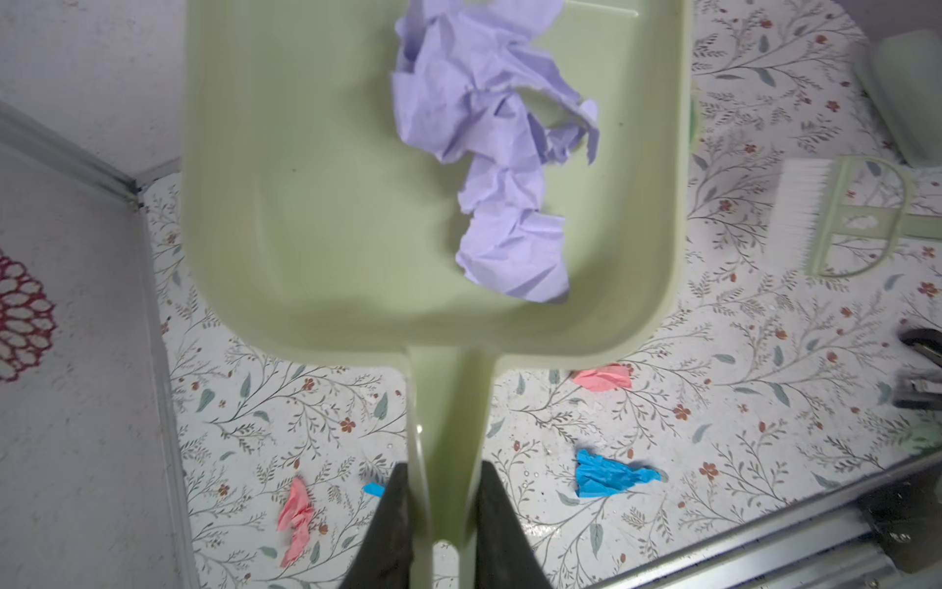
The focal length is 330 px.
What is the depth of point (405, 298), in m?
0.103
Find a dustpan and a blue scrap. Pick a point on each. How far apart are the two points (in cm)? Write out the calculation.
Dustpan: pixel (325, 224), depth ≈ 10.0 cm
Blue scrap: pixel (603, 477), depth ≈ 38.8 cm
Gap in the image plane ≈ 31.6 cm
Depth gap = 38.8 - 10.0 = 28.8 cm
Straight-line distance = √(gap in the image plane² + depth gap²) = √(31.6² + 28.8²) = 42.8 cm
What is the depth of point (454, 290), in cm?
10.6
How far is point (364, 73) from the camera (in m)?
0.099
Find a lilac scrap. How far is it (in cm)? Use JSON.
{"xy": [466, 62], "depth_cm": 9.8}
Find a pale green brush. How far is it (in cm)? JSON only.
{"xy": [812, 215], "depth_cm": 32.2}
